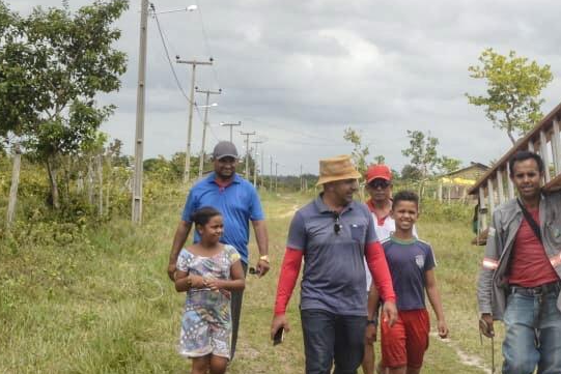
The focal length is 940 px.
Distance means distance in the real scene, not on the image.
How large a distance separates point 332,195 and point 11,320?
408cm

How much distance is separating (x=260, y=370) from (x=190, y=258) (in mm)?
2191

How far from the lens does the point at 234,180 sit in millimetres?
7398

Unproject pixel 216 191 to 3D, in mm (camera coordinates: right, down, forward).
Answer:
(-486, 31, 7292)

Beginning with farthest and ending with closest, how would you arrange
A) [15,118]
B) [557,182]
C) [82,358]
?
[15,118]
[82,358]
[557,182]

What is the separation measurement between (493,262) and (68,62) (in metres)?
13.9

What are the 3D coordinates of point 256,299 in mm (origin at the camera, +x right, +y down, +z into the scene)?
(-307, 1508, 12640)

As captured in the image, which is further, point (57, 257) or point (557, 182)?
point (57, 257)

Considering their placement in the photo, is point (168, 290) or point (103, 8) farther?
point (103, 8)

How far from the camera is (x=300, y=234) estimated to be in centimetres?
589

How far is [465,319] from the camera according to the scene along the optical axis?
441 inches

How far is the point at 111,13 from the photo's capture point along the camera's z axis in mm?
19106

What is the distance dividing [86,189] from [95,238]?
794 centimetres

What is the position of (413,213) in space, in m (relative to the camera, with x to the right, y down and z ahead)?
(0.95, 0.19, 6.65)

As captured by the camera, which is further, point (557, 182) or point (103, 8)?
point (103, 8)

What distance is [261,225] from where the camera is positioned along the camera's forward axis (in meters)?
7.44

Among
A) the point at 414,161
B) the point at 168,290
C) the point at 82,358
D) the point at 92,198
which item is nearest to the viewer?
the point at 82,358

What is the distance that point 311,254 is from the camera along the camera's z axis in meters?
5.88

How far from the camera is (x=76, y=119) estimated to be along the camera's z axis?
59.4 ft

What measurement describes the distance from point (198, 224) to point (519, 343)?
7.54 ft

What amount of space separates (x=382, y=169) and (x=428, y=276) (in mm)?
911

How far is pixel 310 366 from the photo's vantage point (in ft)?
19.0

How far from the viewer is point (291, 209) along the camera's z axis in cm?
4898
